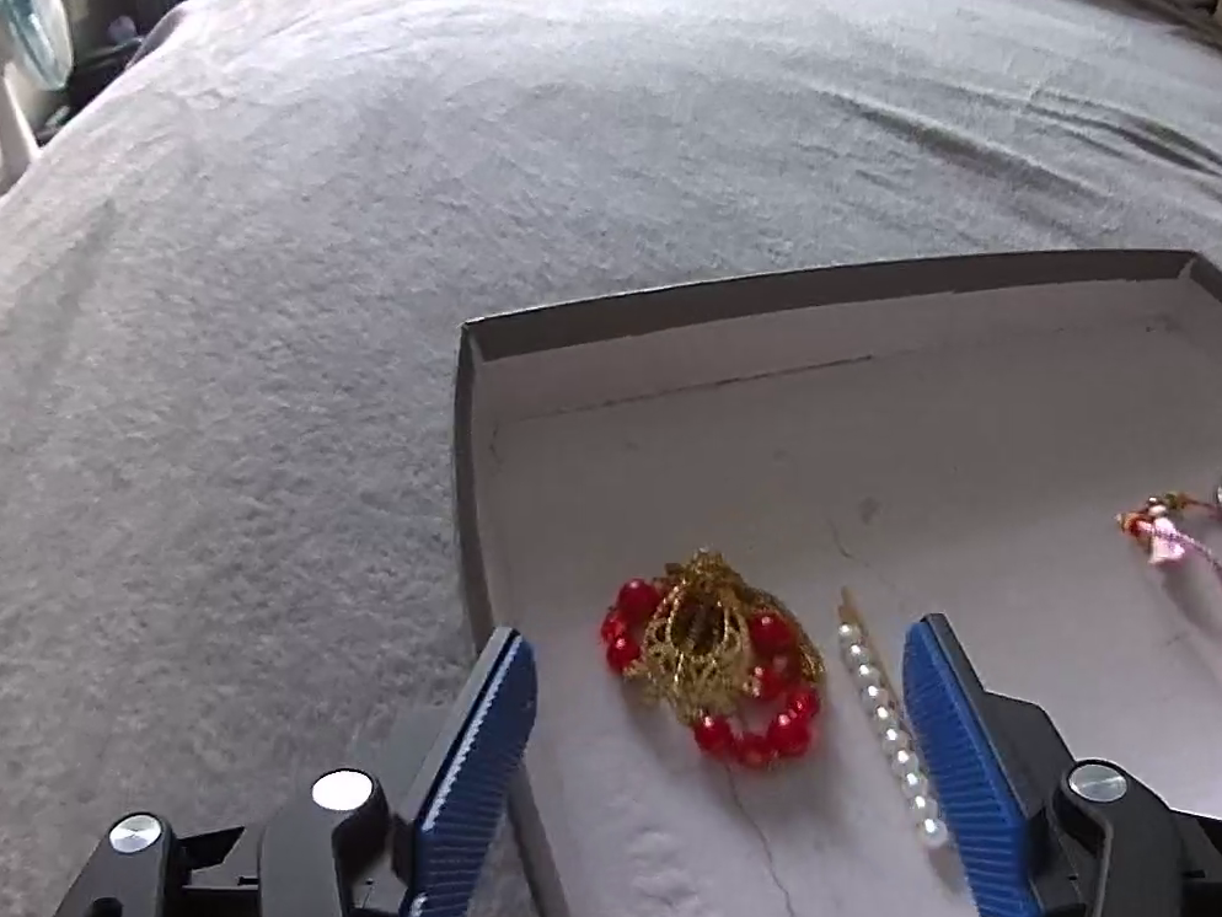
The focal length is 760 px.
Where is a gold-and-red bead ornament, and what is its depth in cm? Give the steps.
Location: (716, 659)
Edges: (628, 580), (814, 739)
Span in the image = sqrt((814 - 628)**2 + (739 - 580)**2) = 245 px
Real span ~ 5.5 cm
Depth = focal length * real span / span in the image = 760 * 5.5 / 245 = 17.1 cm
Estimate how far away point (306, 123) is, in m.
0.360
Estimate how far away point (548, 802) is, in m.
0.140
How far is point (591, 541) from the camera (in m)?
0.189
